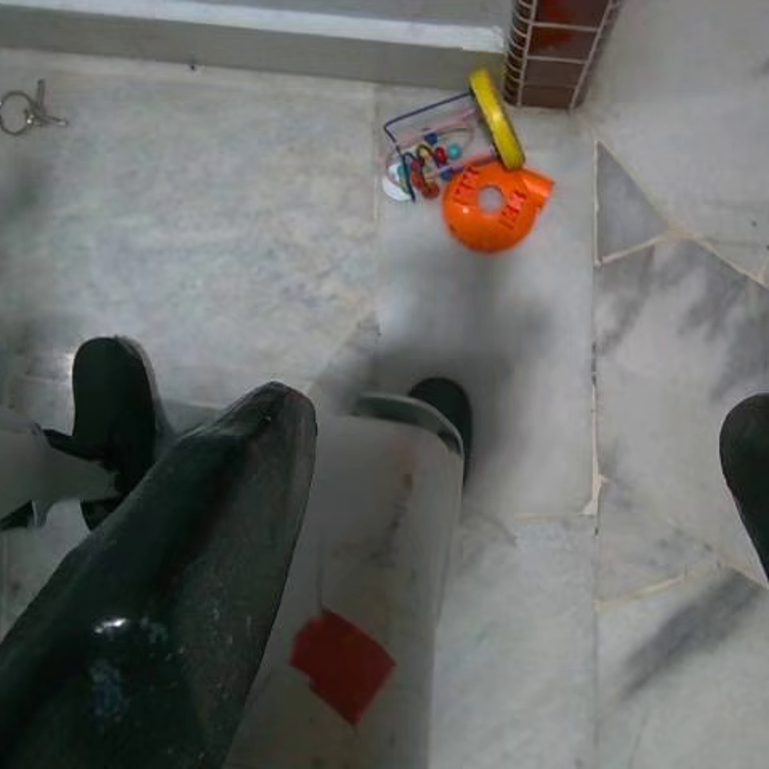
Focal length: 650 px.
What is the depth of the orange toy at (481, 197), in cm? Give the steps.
Actual span: about 8.6 cm
Opposite edges: (451, 181), (533, 226)
Span in the image = sqrt((533 - 451)^2 + (226 - 181)^2) = 94 px
Depth = focal length * actual span / span in the image = 650 * 8.6 / 94 = 59.5 cm
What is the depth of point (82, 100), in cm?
62.4
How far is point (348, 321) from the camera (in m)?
0.63
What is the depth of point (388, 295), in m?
0.62
